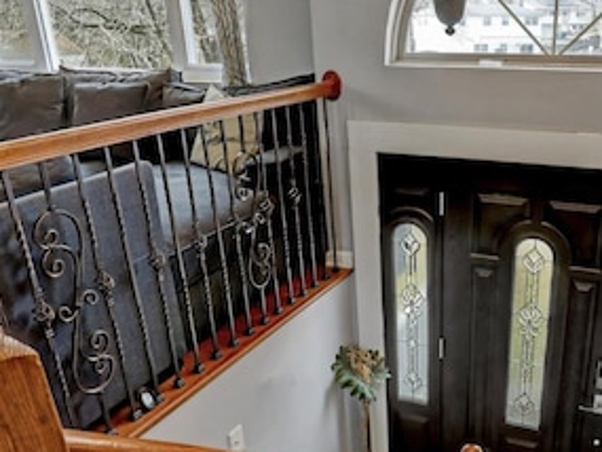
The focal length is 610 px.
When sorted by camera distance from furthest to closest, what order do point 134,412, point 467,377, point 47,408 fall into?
1. point 467,377
2. point 134,412
3. point 47,408

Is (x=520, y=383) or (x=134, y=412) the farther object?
(x=520, y=383)

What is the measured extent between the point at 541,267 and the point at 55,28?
401 cm

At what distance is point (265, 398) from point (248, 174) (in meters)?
1.06

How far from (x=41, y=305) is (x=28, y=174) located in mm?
399

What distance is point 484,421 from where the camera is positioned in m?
3.26

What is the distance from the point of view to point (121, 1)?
4.77 m

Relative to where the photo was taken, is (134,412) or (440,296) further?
(440,296)

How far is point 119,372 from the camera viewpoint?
7.47ft

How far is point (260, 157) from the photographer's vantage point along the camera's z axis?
280cm

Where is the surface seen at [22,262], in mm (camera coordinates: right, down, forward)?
(-767, 118, 1970)

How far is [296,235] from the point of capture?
125 inches

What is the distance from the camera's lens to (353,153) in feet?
10.4

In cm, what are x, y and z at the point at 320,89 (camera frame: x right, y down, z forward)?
(12, -64, 304)

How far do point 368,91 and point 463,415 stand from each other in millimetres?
1851

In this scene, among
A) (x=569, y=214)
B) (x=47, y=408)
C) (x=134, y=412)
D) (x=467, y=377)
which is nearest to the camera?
(x=47, y=408)

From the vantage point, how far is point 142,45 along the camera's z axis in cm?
476

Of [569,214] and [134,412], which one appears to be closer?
[134,412]

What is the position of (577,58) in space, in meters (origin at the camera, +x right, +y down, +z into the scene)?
(1.22, -0.74, 2.56)

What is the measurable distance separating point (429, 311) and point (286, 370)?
2.77 ft

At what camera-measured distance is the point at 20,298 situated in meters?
1.98

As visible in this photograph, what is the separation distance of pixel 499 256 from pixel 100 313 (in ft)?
5.92

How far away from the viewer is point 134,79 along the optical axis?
3.97m
